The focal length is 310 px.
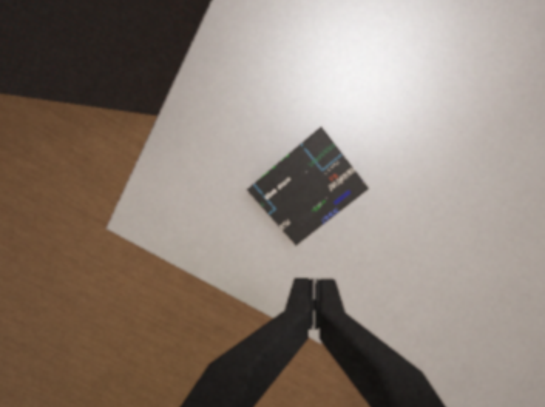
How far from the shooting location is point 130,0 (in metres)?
0.776

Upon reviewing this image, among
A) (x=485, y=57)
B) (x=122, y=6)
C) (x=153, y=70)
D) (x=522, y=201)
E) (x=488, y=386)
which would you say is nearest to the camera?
(x=485, y=57)

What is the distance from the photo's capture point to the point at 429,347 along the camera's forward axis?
36.8 cm

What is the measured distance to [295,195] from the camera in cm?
31.8

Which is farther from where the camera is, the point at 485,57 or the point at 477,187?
the point at 477,187

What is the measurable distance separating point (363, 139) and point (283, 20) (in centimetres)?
13.7

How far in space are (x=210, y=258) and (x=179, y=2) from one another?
849 mm

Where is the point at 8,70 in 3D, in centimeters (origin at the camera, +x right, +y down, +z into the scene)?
(-43.4, -21.8, 60.8)

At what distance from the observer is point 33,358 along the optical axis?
1.530 m

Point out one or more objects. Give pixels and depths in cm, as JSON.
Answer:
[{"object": "box", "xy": [308, 187], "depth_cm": 31.5}]

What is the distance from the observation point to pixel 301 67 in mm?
324

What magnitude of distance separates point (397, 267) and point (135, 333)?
1427 mm

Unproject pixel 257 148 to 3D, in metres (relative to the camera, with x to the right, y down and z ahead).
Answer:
(-0.013, -0.056, 0.345)

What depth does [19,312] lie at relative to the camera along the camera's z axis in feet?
4.866

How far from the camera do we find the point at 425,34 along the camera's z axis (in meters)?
0.304

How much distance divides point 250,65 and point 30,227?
4.722 ft

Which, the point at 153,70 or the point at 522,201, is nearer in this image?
the point at 522,201

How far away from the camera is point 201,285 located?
1362 mm
